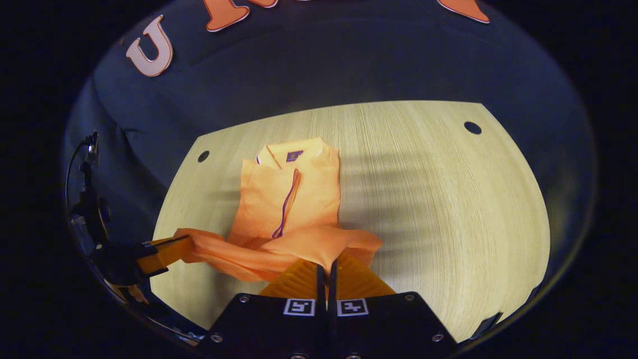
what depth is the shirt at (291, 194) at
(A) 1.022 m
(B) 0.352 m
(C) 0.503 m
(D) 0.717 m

(B) 0.352 m

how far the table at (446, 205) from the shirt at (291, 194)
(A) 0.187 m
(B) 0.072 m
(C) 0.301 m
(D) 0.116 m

(C) 0.301 m

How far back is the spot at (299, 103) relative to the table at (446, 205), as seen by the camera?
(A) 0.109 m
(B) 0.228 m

(B) 0.228 m

